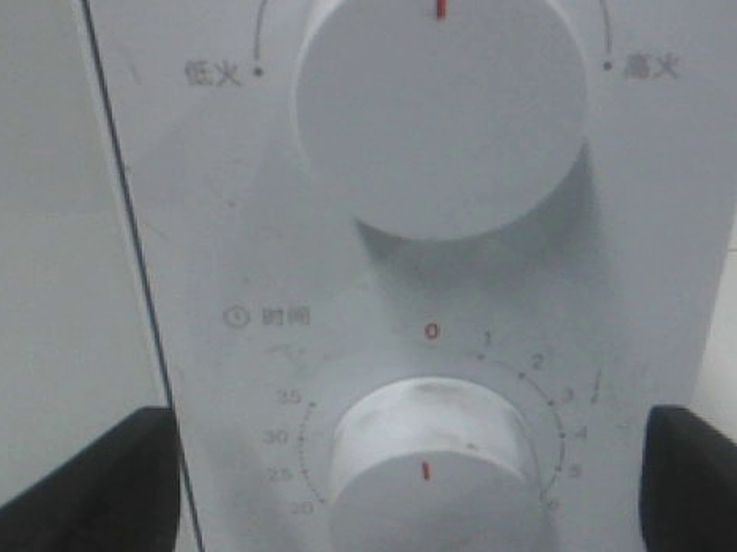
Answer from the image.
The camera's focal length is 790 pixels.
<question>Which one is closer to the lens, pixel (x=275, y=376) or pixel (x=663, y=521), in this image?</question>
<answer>pixel (x=663, y=521)</answer>
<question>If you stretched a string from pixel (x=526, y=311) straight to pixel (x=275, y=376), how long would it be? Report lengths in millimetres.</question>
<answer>approximately 44 mm</answer>
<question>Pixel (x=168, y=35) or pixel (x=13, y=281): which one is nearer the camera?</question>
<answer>pixel (x=168, y=35)</answer>
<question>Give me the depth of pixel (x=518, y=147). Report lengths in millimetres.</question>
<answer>approximately 96 mm</answer>
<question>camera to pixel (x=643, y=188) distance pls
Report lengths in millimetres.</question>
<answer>approximately 116 mm</answer>
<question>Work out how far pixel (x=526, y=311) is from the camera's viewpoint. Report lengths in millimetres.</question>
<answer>approximately 128 mm</answer>
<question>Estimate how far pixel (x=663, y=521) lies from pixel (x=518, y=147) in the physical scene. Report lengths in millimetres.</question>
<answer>approximately 58 mm</answer>
